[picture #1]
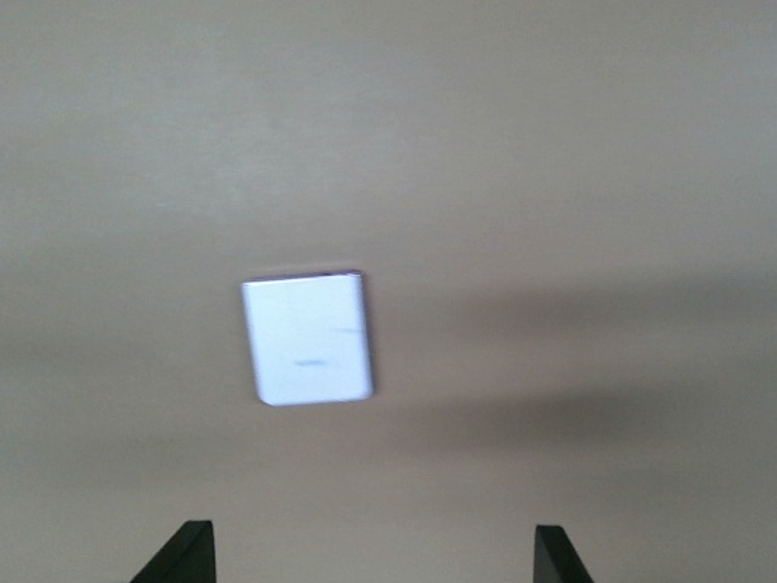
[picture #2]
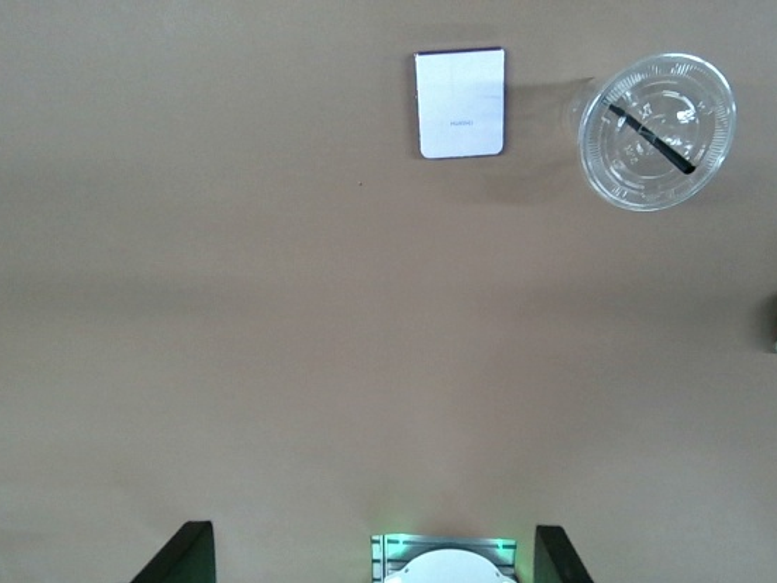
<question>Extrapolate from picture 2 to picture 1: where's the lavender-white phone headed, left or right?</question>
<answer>Left.</answer>
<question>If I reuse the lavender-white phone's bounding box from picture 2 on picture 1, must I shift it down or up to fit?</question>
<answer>Down.</answer>
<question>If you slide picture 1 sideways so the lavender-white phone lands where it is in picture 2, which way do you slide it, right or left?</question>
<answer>Right.</answer>
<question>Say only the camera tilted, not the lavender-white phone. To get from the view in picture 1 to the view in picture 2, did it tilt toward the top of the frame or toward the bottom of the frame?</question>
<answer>Toward the bottom of the frame.</answer>
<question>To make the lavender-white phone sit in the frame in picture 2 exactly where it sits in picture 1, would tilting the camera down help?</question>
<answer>No.</answer>
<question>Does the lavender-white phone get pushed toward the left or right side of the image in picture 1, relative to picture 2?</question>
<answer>Left.</answer>
